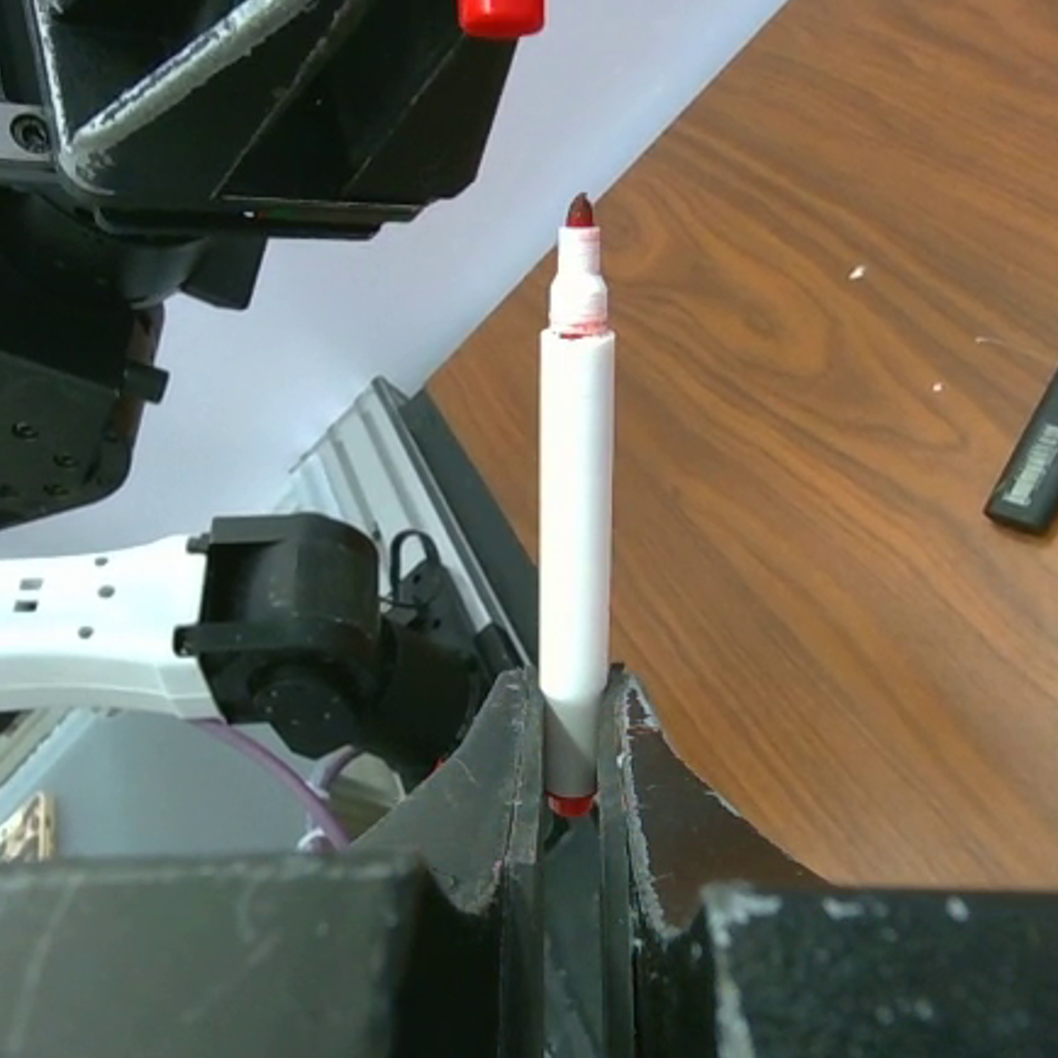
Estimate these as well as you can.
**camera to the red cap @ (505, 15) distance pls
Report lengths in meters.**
0.096 meters

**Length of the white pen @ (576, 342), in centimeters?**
7.9 centimeters

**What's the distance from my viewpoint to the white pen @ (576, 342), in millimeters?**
112 millimeters

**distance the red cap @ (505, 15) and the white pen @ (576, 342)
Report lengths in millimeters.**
34 millimeters

